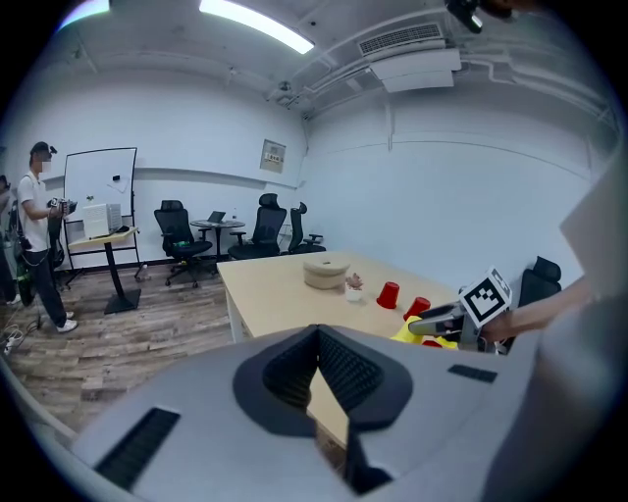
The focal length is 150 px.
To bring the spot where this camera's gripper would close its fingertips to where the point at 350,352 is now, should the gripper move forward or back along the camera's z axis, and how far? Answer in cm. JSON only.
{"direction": "back", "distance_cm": 3.8}

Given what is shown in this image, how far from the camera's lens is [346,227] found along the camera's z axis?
7.238ft

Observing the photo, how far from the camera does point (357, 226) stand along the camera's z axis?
2070mm

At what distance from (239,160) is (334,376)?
2.800m

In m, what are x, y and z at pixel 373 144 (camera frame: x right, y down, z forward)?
(0.836, -1.511, 1.727)

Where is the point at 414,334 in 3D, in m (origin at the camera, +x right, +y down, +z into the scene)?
(0.199, 0.164, 0.236)

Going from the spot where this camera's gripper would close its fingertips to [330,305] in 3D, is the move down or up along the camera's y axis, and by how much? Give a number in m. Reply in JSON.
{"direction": "down", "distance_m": 0.110}

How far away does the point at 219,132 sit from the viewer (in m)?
1.677

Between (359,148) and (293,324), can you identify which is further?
(359,148)

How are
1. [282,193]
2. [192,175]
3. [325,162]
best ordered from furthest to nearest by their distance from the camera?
[282,193] > [325,162] > [192,175]

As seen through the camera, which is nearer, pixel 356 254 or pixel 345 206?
pixel 356 254

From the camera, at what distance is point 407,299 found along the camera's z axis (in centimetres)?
51.6

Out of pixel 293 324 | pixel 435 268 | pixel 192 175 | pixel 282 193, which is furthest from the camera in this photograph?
pixel 282 193

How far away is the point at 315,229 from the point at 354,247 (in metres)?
0.879

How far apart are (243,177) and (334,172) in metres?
1.528

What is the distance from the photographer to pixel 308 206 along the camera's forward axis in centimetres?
278.8

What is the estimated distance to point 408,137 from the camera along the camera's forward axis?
1.377m

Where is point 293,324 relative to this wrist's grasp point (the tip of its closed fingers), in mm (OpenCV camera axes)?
(-56, 122, 227)

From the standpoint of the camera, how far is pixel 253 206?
2519 millimetres

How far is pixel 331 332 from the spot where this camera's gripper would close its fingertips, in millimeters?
25

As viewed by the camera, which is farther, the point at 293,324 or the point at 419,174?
the point at 419,174

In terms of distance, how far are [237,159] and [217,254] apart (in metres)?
1.563

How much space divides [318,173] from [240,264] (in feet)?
8.061

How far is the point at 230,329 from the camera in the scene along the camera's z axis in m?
1.073

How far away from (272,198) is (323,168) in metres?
1.246

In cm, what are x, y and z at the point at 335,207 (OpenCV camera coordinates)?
(34.7, -72.5, 232.7)

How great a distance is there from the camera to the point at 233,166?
2014 mm
